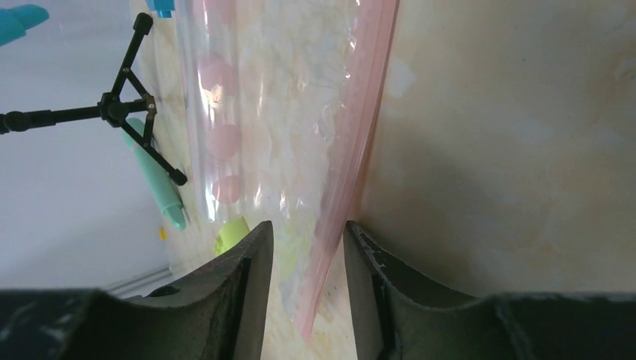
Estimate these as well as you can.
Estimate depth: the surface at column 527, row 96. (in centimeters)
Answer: 7.7
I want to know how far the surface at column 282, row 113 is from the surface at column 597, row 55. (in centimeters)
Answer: 13.6
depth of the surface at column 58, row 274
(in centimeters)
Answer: 77.6
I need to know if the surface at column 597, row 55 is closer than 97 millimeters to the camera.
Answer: yes
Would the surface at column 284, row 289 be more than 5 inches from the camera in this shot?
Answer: yes
